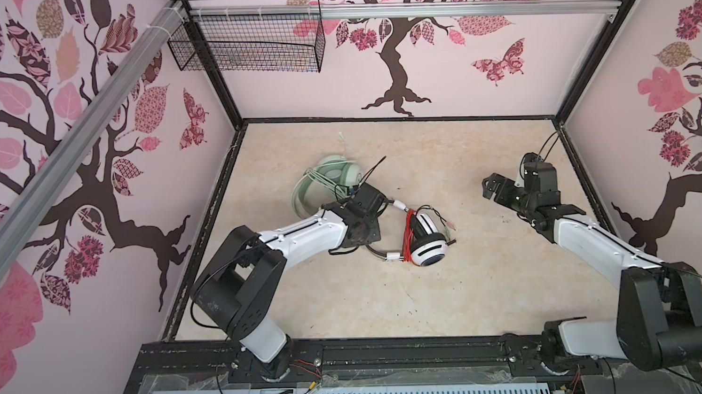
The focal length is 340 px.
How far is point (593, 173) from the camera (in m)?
1.118
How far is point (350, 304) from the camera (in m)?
0.843
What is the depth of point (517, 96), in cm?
122.4
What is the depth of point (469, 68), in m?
1.138
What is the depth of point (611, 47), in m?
1.015
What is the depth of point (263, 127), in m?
1.240
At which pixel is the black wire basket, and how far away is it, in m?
(282, 42), 0.806 m
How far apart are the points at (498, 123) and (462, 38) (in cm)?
34.4
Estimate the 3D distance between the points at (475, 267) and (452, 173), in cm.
30.5
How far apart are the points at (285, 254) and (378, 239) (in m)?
0.362
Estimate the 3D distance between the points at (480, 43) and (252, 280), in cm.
92.4
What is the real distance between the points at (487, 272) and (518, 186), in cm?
24.5
